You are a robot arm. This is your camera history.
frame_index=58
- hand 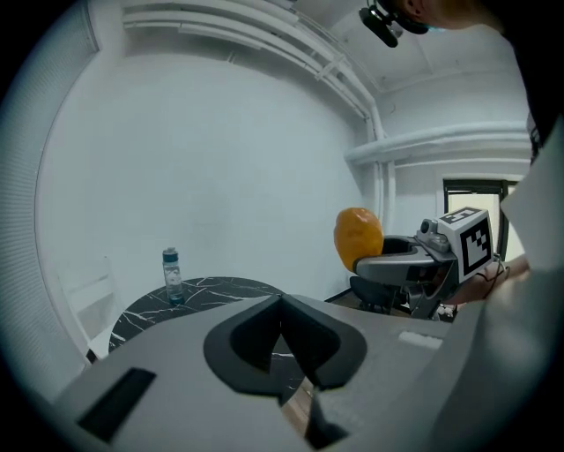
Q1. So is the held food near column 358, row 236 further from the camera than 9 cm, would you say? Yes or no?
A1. yes

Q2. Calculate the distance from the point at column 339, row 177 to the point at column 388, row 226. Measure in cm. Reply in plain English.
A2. The actual distance between the point at column 339, row 177 and the point at column 388, row 226 is close to 91.3 cm.

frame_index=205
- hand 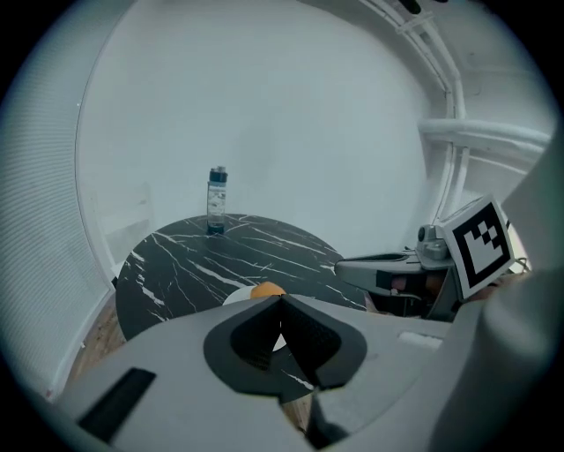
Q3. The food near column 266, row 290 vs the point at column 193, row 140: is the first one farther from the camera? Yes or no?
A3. no

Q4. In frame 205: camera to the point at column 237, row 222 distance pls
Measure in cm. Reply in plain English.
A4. Along the camera's viewing axis, the point at column 237, row 222 is 66.9 cm out.

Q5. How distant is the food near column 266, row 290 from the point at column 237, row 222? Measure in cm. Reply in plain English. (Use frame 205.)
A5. As the crow flies, the point at column 237, row 222 to the food near column 266, row 290 is 49.6 cm.

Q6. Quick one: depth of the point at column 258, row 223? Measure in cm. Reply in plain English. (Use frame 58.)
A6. Looking through the camera, the point at column 258, row 223 is about 104.3 cm away.

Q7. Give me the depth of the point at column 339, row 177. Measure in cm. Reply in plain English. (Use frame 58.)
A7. From where the picture was taken, the point at column 339, row 177 is about 153.8 cm away.

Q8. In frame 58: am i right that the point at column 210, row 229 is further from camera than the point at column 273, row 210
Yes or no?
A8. no

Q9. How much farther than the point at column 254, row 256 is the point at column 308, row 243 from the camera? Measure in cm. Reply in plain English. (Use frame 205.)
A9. The range offset of the point at column 308, row 243 beyond the point at column 254, row 256 is 17.9 cm.

